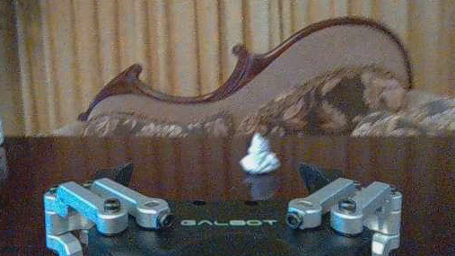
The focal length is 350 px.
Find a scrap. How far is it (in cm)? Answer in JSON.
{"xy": [259, 154], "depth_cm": 44.1}
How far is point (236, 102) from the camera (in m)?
1.772
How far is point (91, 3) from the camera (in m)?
2.445
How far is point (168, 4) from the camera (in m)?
2.340
